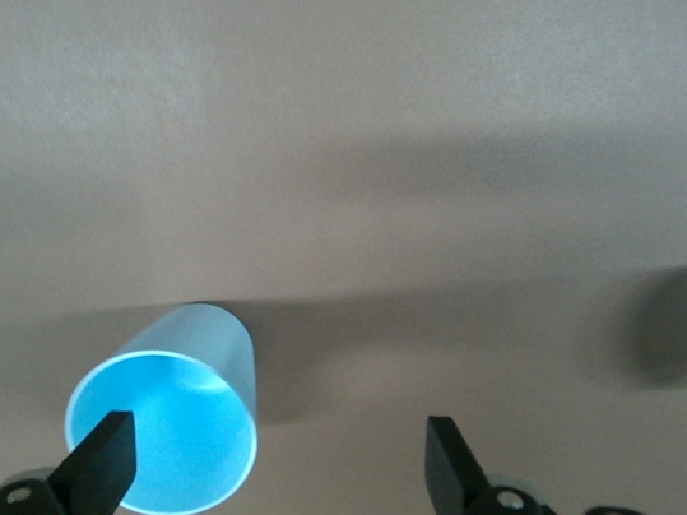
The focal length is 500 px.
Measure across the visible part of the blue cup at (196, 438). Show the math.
Physical size ≈ 7.5 cm
Edge pixels: (125, 348), (236, 489)
Apparent size = sqrt((236 - 125)^2 + (489 - 348)^2) = 179 px
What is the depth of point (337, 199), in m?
0.260
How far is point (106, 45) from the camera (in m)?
0.236
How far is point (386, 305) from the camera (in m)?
0.276
